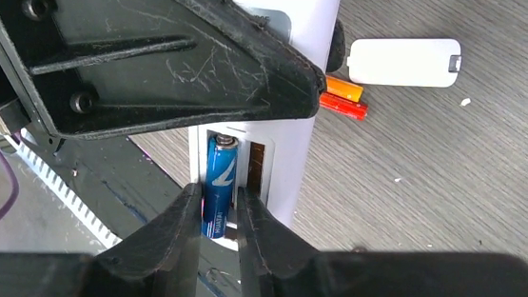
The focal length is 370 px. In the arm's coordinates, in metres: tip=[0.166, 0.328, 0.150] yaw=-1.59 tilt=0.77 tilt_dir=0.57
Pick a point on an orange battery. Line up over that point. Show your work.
Orange battery: at (349, 90)
Where the gripper would land: (218, 192)
Error right in the picture ≈ 0.025 m
Error up in the picture ≈ 0.031 m
Picture right, in the arm's axes = (cos(yaw), sin(yaw)) = (cos(-1.59), sin(-1.59)) = (-0.019, -1.000)
Picture up, in the arm's axes = (-sin(yaw), cos(yaw)) = (1.000, -0.019)
Move = error right × picture right + error up × picture up = 0.025 × (-0.019, -1.000) + 0.031 × (1.000, -0.019) = (0.031, -0.026) m
Goal = tip + move = (0.166, 0.328) + (0.031, -0.026) = (0.197, 0.302) m
Length of the move = √(0.031² + (-0.026)²) = 0.040 m
Lined up already (within 0.02 m)? 0.040 ≥ 0.02, so no
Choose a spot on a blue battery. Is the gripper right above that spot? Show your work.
Blue battery: at (222, 151)
Where the gripper would land: (218, 192)
Error right in the picture ≈ 0.010 m
Error up in the picture ≈ 0.022 m
Picture right, in the arm's axes = (cos(yaw), sin(yaw)) = (cos(-1.59), sin(-1.59)) = (-0.019, -1.000)
Picture up, in the arm's axes = (-sin(yaw), cos(yaw)) = (1.000, -0.019)
Move = error right × picture right + error up × picture up = 0.010 × (-0.019, -1.000) + 0.022 × (1.000, -0.019) = (0.022, -0.010) m
Goal = tip + move = (0.166, 0.328) + (0.022, -0.010) = (0.188, 0.318) m
Length of the move = √(0.022² + (-0.010)²) = 0.024 m
Lined up (within 0.02 m)? 0.024 ≥ 0.02, so no
